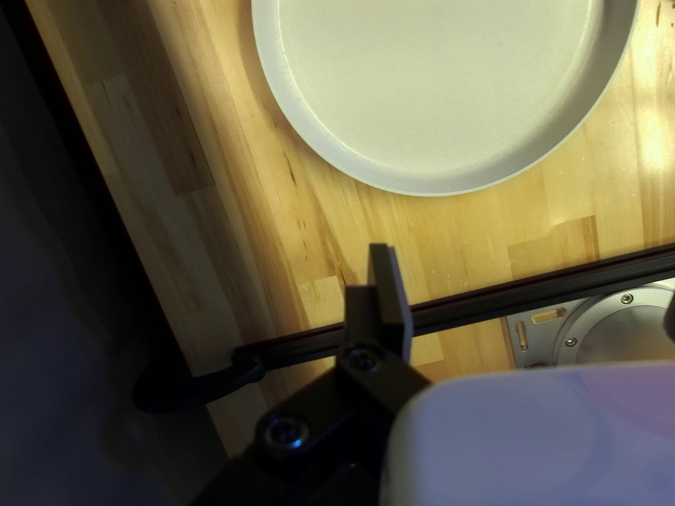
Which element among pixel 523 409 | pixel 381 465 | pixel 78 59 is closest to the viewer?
pixel 523 409

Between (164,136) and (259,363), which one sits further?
(259,363)

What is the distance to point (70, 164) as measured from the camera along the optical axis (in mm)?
488

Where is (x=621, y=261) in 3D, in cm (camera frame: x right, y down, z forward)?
(22.7, 0.7, 40.9)

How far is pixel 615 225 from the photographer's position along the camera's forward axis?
1.316 feet

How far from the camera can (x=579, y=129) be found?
1.234 feet

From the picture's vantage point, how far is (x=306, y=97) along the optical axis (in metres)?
0.37

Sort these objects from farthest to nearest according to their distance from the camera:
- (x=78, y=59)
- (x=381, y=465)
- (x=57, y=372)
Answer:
(x=57, y=372), (x=78, y=59), (x=381, y=465)

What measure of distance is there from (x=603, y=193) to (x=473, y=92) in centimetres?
13.0

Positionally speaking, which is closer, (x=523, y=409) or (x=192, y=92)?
(x=523, y=409)

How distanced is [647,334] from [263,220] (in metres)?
0.30

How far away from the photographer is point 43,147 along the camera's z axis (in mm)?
473

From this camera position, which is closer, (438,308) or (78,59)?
(78,59)

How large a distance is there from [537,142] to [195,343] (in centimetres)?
32.2

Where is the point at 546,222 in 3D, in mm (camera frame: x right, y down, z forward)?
(164, -24, 402)

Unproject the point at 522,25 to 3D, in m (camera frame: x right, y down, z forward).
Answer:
(0.126, -0.155, 0.352)

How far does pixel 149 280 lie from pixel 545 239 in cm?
32.7

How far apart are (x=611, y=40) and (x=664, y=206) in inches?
5.38

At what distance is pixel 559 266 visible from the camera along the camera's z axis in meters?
0.41

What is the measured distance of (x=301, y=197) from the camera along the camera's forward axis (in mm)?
398

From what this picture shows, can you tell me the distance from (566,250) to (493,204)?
0.07 metres

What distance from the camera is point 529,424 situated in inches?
2.75

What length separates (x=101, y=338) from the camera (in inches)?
19.21
